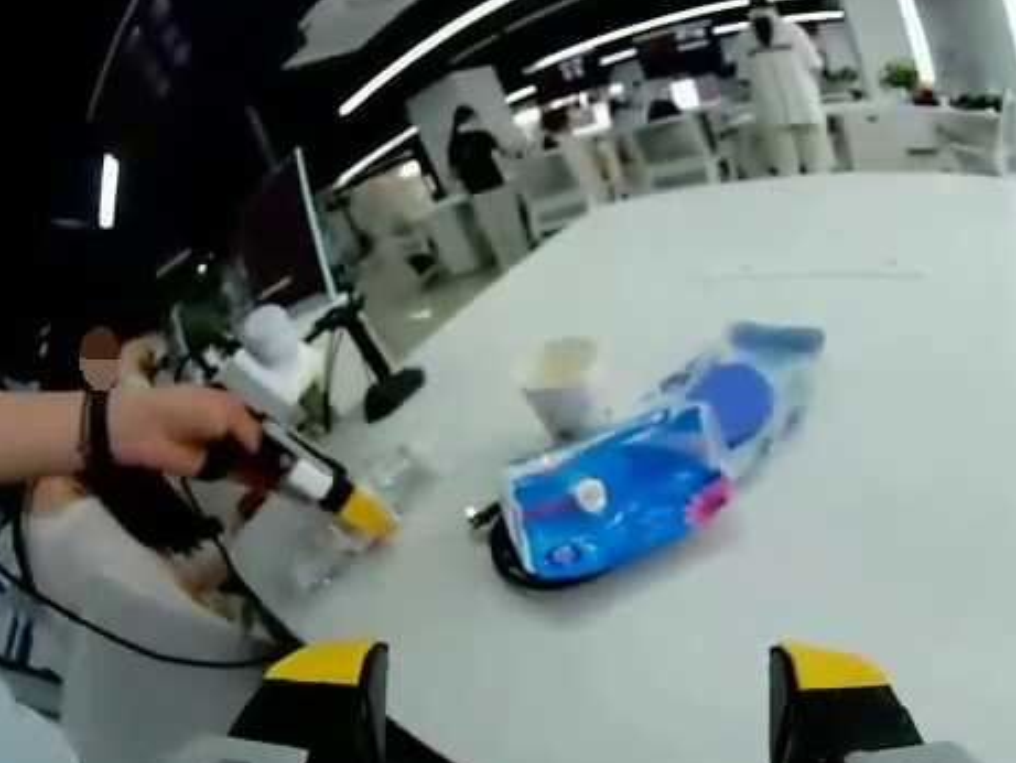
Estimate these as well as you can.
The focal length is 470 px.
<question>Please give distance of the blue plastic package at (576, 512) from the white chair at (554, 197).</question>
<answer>The distance is about 2786 mm.</answer>
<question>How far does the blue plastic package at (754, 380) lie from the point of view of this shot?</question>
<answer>Roughly 351 mm.</answer>
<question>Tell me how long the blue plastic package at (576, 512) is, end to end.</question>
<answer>Somewhere around 133 mm.</answer>
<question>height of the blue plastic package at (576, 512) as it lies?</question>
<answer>I'd say 61 mm.</answer>
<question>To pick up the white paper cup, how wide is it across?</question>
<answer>Maybe 56 mm.</answer>
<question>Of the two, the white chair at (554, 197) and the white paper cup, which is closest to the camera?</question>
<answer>The white paper cup is nearer the lens.</answer>
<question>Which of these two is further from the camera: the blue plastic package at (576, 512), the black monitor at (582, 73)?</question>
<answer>I think the black monitor.</answer>
